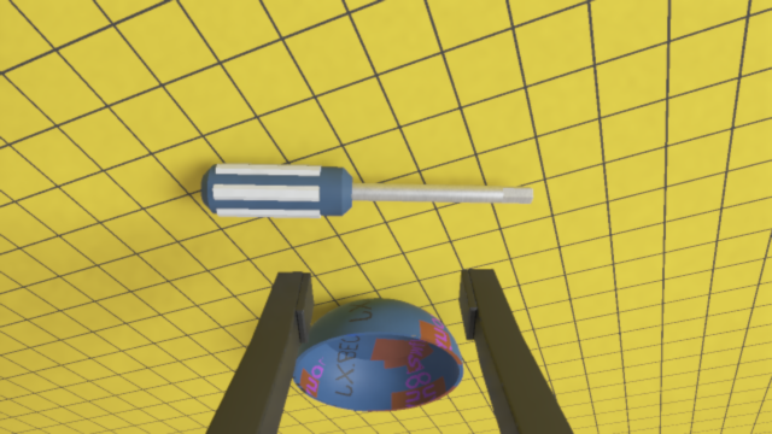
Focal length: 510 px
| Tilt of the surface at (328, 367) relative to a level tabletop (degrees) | 57 |
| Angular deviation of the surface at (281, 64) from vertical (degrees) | 90 |
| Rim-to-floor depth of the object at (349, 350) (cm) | 2.2 |
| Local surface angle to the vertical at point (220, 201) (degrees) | 84 |
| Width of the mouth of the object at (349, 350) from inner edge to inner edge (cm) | 7.2 |
